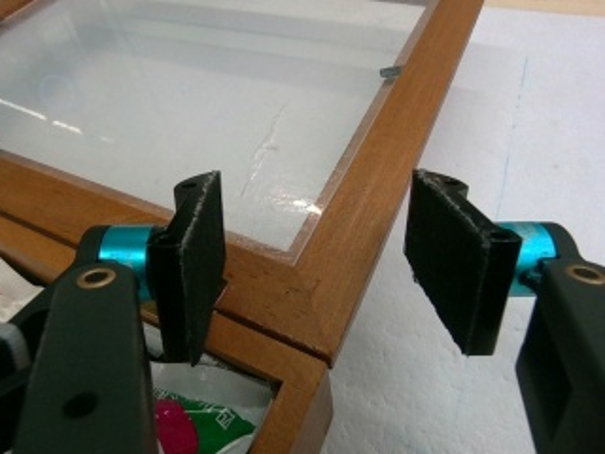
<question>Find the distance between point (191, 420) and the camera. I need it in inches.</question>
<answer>3.4 in</answer>
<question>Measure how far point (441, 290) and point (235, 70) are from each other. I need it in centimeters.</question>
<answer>19.8 cm</answer>
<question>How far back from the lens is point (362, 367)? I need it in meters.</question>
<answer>0.134 m</answer>
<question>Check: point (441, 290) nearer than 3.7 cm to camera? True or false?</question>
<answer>false</answer>
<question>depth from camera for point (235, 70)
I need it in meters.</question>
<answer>0.242 m</answer>
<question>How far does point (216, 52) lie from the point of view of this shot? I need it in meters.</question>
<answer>0.257 m</answer>
